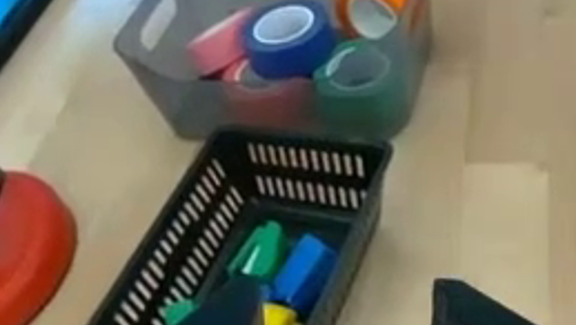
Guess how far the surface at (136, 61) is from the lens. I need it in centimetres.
48.2
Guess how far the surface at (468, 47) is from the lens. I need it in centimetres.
51.3
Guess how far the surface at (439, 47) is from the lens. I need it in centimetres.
52.2
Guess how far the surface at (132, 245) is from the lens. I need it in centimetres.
46.2
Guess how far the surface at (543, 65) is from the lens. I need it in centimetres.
47.8
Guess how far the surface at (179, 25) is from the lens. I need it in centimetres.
55.0
